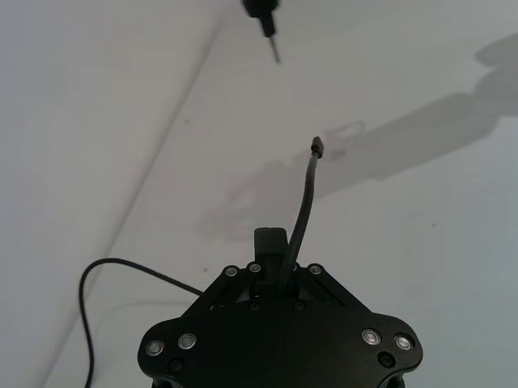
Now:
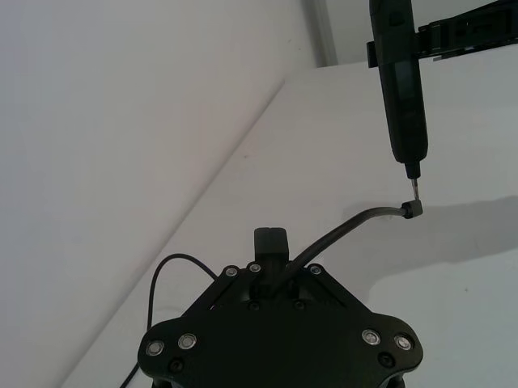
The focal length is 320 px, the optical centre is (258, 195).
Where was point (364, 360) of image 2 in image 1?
on the gripper
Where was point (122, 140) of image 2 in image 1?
[19, 133]
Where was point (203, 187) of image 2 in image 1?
[146, 165]
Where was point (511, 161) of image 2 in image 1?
[470, 62]
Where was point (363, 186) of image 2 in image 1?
[312, 126]
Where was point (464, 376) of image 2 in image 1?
[434, 323]
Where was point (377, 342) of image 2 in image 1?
on the gripper
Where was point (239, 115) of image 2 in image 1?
[172, 76]
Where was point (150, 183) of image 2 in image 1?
[75, 175]
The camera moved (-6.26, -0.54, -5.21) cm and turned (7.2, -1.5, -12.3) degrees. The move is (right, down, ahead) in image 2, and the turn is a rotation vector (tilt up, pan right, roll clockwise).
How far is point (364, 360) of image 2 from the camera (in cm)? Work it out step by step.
Match in image 1: it moves with the camera, so can't triangulate
Depth ~ 9.5 cm
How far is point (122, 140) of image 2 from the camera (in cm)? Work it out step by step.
Match in image 1: (19, 133)
Lens distortion: small
Without the rotation = (19, 133) rotated by (-7.2, 1.5, 12.3) degrees = (51, 128)
Parallax in x = 51 - 122 = -71 px
Pixels from centre = 51 - 258 = -207 px
Depth = (focal length * move right - pixels from centre * move ahead) / parallax = (320 * (-6.26) - (-207) * (-5.21)) / (-71) = (-2003.2 - 1078.47) / (-71) = -3081.67 / (-71) = 43.4 cm
